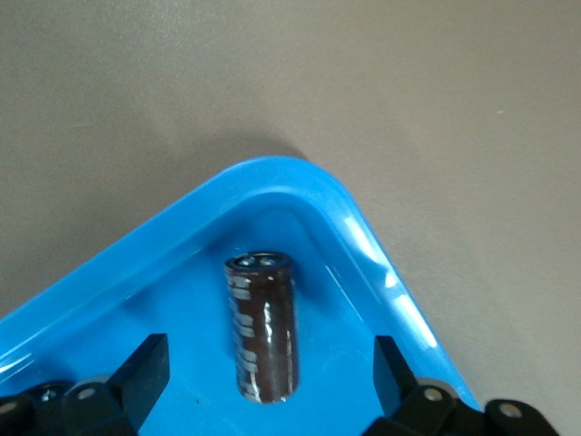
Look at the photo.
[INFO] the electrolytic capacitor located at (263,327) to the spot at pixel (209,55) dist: 0.12 meters
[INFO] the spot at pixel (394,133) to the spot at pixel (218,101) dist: 0.08 meters
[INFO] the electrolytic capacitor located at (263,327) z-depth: 0.14 meters
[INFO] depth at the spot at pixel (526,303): 0.18 meters
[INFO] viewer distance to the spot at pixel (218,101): 0.15 meters
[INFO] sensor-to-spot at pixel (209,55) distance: 0.15 meters
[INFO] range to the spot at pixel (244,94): 0.15 meters
